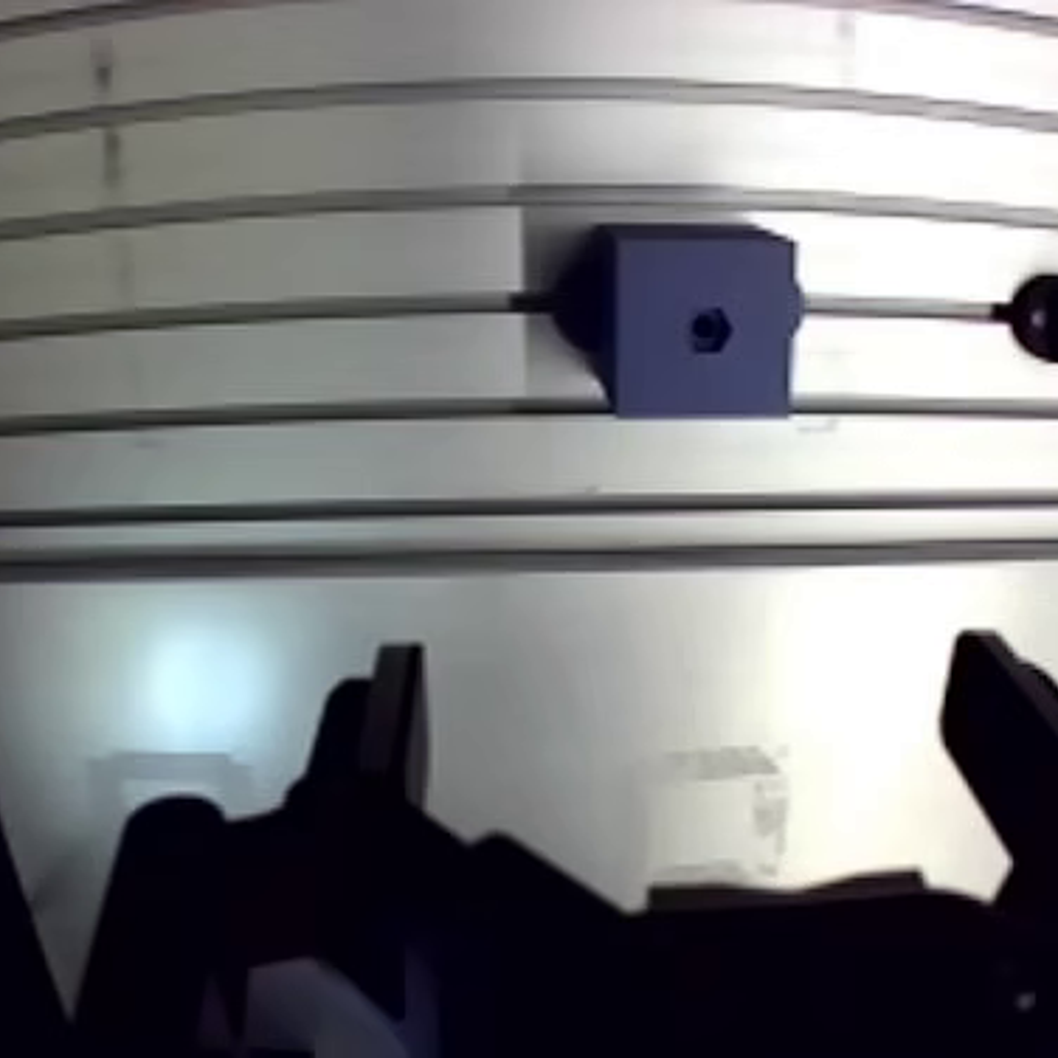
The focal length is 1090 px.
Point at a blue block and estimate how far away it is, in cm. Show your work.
Location: (673, 296)
Edges: (676, 226), (676, 417)
Size in pixels = 417 - 226 = 191 px
Physical size ≈ 7.8 cm
Depth = focal length · physical size / size in pixels = 1090 · 7.8 / 191 = 44.5 cm
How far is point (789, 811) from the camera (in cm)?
58.8
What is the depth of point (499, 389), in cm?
50.7
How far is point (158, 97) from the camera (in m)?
0.45
